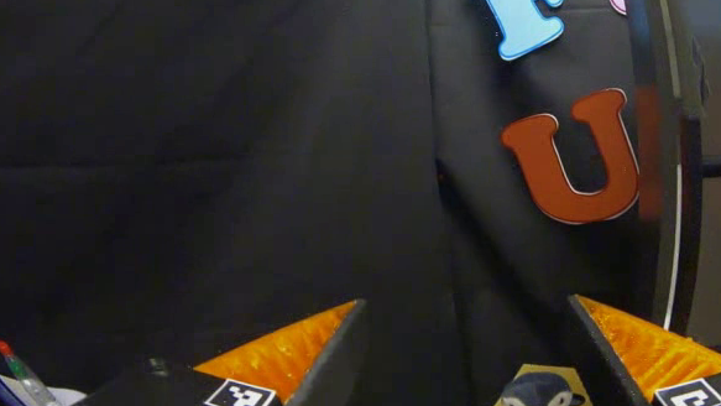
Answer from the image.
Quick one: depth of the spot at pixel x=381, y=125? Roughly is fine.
About 83 cm.

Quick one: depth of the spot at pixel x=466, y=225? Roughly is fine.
About 103 cm.

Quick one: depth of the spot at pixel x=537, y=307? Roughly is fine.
About 100 cm.

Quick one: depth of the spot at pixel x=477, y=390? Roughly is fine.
About 116 cm.

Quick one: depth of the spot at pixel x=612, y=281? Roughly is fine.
About 86 cm.

